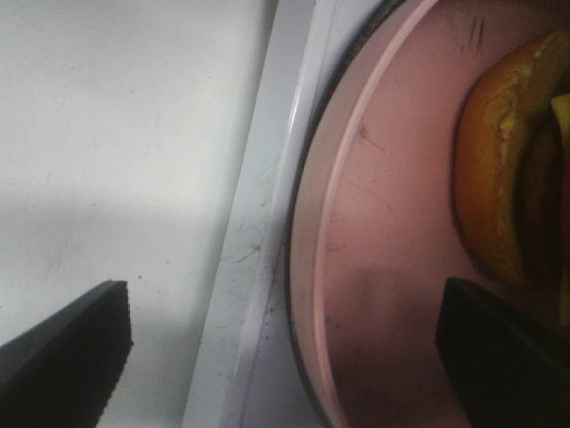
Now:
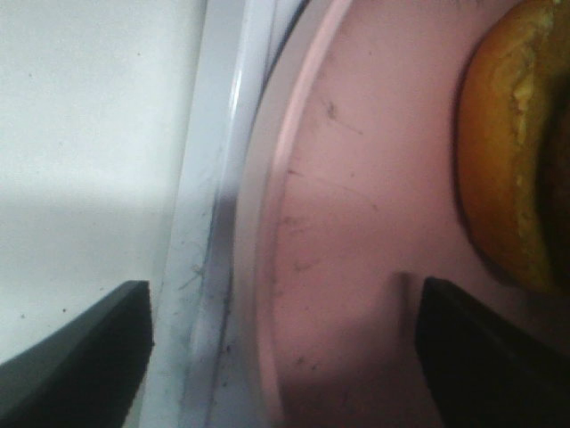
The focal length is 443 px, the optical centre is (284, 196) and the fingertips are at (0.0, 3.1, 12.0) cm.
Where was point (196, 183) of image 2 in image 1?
[255, 182]
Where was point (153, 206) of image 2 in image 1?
[214, 201]
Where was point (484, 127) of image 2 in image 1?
[476, 150]
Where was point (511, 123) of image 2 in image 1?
[497, 148]
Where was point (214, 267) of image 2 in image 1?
[268, 245]
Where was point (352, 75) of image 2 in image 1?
[379, 104]
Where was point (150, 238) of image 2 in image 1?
[211, 225]
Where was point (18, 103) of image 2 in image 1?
[121, 113]
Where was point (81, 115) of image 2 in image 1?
[165, 123]
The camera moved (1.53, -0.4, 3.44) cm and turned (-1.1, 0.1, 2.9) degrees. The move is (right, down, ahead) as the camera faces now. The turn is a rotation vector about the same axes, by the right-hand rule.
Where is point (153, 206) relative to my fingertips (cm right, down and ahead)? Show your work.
Match in image 1: (214, 201)
Lens distortion: small
With the camera's turn undone = (214, 201) rotated by (1.1, -0.1, -2.9) degrees = (213, 196)
Disparity in x = 213 - 153 = 60 px
Pixels from centre = 213 - 284 = -71 px
Depth = (focal length · move right - pixels from centre · move ahead) / disparity = (443 · 1.53 - (-71) · 3.44) / 60 = (677.79 - (-244.24)) / 60 = 922.03 / 60 = 15.4 cm
Right of the camera = (x - centre x) · depth / focal length = (153 - 284) · 15.4 / 443 = -4.6 cm
Down from the camera = (y - centre y) · depth / focal length = (206 - 196) · 15.4 / 443 = 0.3 cm
Offset = (right, down, depth) - fingertips = (-4.6, 0.3, 15.4) - (0.0, 3.1, 12.0) = (-4.6, -2.8, 3.4) cm
Is that point where the fingertips would close? no
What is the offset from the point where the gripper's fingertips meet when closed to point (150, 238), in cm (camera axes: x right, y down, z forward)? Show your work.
Match in image 1: (211, 225)
Lens distortion: small
With the camera's turn undone = (211, 225) rotated by (1.1, -0.1, -2.9) degrees = (212, 220)
Disparity in x = 212 - 150 = 62 px
Pixels from centre = 212 - 284 = -72 px
Depth = (focal length · move right - pixels from centre · move ahead) / disparity = (443 · 1.53 - (-72) · 3.44) / 62 = (677.79 - (-247.68)) / 62 = 925.47 / 62 = 14.9 cm
Right of the camera = (x - centre x) · depth / focal length = (150 - 284) · 14.9 / 443 = -4.5 cm
Down from the camera = (y - centre y) · depth / focal length = (238 - 196) · 14.9 / 443 = 1.4 cm
Offset = (right, down, depth) - fingertips = (-4.5, 1.4, 14.9) - (0.0, 3.1, 12.0) = (-4.5, -1.7, 2.9) cm
Is that point where the fingertips would close? no
